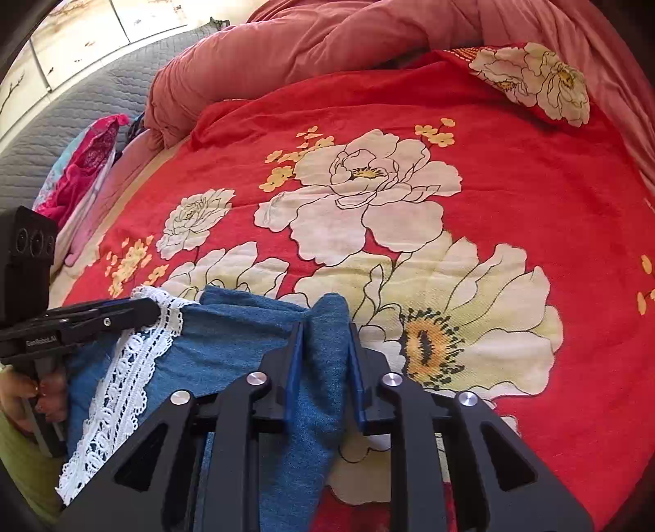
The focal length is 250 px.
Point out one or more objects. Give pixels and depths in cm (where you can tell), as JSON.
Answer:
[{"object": "grey padded headboard", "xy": [82, 107]}, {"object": "denim hem", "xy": [327, 368], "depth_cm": 9.0}, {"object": "pink quilt", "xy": [327, 37]}]

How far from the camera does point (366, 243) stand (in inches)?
6.15

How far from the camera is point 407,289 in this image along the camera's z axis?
0.423 feet

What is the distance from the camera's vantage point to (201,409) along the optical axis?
6.4 cm

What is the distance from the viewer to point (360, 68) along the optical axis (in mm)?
300

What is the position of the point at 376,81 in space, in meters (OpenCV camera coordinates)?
(0.072, -0.265, 0.275)

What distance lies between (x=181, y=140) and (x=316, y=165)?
0.638 meters

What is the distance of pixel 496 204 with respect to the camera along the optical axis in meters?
0.143

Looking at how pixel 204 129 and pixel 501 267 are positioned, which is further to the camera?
pixel 204 129

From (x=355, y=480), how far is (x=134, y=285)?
0.271 meters

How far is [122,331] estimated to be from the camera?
0.418 ft

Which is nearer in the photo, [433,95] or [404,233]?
[404,233]

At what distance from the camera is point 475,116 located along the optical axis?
20.9cm

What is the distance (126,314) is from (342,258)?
0.480 feet

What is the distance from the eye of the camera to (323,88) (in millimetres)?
306

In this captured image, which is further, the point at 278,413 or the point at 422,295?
the point at 422,295

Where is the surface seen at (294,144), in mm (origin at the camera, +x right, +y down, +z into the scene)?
(-37, -153, 280)

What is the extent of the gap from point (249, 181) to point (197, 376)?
0.213 metres
